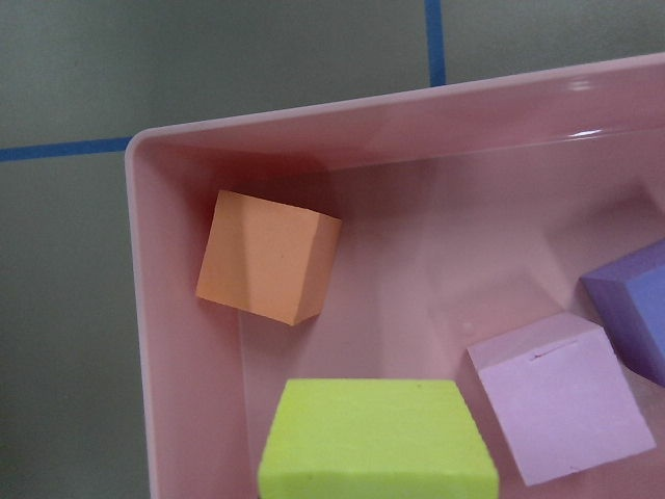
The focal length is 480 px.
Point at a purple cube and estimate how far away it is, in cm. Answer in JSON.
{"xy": [568, 415], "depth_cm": 23.0}
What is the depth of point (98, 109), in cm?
35.8
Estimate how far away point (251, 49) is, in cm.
33.4
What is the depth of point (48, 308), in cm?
36.6
